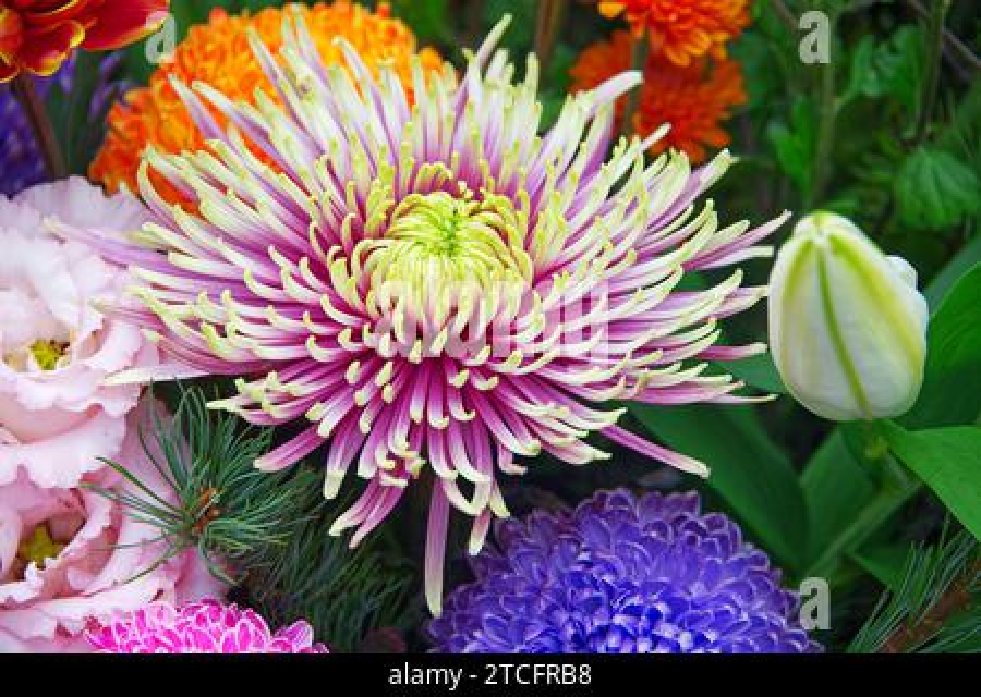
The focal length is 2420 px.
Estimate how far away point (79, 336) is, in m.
0.485
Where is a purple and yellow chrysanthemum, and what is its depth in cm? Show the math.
Location: (434, 277)
Edge pixels: (147, 231), (761, 349)
Span in pixels = √((761 − 147)² + (349 − 231)²) = 625 px
True span ≈ 12.6 cm
Distance from the camera = focal length × true span / span in pixels = 2420 × 12.6 / 625 = 48.8 cm
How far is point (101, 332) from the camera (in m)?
0.493
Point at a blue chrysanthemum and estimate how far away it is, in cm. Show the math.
Location: (622, 587)
Edge pixels: (447, 600), (792, 595)
Span in pixels = √((792 − 447)² + (600 − 595)²) = 345 px
True span ≈ 7.0 cm
Distance from the camera = focal length × true span / span in pixels = 2420 × 7.0 / 345 = 49.1 cm
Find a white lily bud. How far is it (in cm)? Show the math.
Location: (846, 323)
Edge pixels: (812, 216), (877, 417)
Span in pixels = √((877 − 812)² + (417 − 216)²) = 211 px
True span ≈ 3.9 cm
Distance from the camera = focal length × true span / span in pixels = 2420 × 3.9 / 211 = 44.7 cm
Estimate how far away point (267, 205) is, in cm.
48.9
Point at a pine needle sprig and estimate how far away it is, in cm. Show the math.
Location: (260, 526)
Edge pixels: (140, 432), (400, 626)
Span in pixels = √((400 − 140)² + (626 − 432)²) = 324 px
True span ≈ 6.6 cm
Distance from the camera = focal length × true span / span in pixels = 2420 × 6.6 / 324 = 49.3 cm
